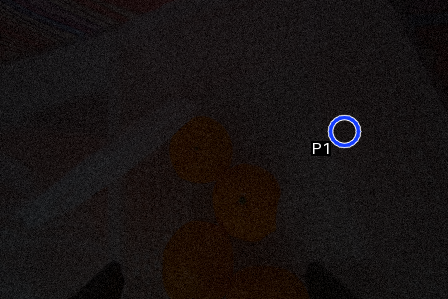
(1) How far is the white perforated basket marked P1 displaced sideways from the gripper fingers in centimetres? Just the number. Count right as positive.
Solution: +14.9
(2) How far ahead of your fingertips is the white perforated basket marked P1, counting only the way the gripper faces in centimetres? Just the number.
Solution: 16.4
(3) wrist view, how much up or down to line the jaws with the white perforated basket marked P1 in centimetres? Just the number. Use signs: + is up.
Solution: +0.4
